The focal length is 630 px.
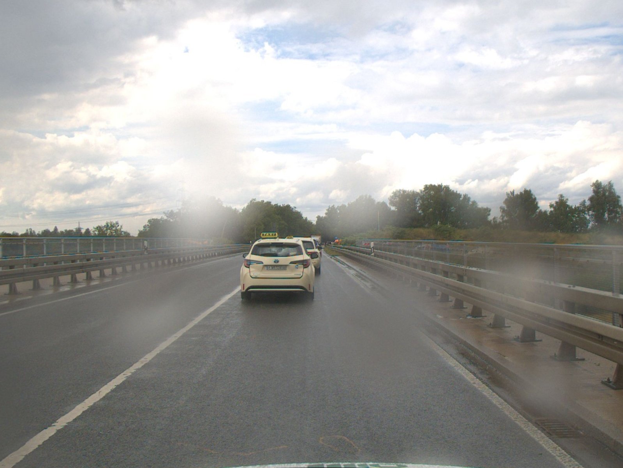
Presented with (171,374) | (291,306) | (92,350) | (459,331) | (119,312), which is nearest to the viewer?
(171,374)

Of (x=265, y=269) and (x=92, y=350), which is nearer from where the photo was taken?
(x=92, y=350)

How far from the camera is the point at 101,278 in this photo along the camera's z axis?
854 inches

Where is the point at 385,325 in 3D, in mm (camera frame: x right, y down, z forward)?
(1269, 1504, 10787)

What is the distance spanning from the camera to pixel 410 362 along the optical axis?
25.1 feet

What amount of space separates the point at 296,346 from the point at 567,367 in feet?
11.7

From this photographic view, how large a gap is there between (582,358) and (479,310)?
4.09 m

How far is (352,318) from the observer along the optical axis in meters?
11.7

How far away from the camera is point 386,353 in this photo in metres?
8.47

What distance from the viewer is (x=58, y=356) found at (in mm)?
7885

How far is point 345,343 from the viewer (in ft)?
30.0

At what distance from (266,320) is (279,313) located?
101cm

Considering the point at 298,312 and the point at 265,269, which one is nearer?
the point at 298,312

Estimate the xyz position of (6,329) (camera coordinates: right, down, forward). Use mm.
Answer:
(-4852, 1444, 10118)

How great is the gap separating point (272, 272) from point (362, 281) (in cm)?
793

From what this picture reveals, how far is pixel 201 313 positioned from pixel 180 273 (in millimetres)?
14265

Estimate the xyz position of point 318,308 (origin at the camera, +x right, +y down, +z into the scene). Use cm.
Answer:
(15, 152, 1343)

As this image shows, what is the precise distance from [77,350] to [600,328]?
20.9 feet

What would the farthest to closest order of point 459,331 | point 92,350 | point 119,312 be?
point 119,312 > point 459,331 > point 92,350

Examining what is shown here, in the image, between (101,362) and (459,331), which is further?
(459,331)

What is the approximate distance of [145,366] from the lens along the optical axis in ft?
23.9

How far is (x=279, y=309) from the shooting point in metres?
13.8

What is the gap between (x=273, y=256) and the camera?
1428cm
